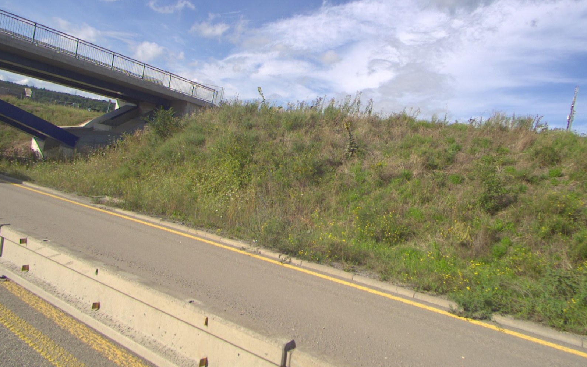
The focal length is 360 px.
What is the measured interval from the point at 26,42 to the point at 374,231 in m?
25.0

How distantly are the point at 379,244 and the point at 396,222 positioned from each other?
94 cm

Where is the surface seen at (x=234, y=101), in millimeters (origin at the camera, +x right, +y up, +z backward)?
(-3338, 4472, -20721)

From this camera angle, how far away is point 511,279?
6167 mm

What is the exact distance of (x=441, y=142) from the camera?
13.2 meters

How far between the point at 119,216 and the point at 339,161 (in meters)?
7.26

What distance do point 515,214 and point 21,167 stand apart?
18140mm

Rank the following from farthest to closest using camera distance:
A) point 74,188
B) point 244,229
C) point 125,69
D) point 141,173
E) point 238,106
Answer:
1. point 125,69
2. point 238,106
3. point 141,173
4. point 74,188
5. point 244,229

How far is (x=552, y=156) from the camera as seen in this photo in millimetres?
10518

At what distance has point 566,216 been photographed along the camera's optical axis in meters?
8.08

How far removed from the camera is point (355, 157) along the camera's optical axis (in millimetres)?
13190

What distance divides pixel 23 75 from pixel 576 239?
38.2 meters

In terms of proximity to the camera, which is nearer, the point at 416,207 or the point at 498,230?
the point at 498,230

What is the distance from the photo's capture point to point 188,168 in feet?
50.5

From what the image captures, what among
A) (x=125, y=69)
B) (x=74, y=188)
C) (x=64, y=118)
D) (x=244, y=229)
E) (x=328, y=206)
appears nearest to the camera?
(x=244, y=229)

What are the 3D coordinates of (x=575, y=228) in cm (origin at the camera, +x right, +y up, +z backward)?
(638, -97, -796)

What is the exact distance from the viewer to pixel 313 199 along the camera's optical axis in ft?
36.0

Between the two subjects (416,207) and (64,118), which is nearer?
(416,207)

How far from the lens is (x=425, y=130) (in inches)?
563

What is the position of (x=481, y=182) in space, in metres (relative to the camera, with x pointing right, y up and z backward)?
(4.68, 0.03, -8.81)

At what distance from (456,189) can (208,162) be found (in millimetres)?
9579

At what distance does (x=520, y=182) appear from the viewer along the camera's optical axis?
9.81 m

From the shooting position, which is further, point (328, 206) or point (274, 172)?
point (274, 172)
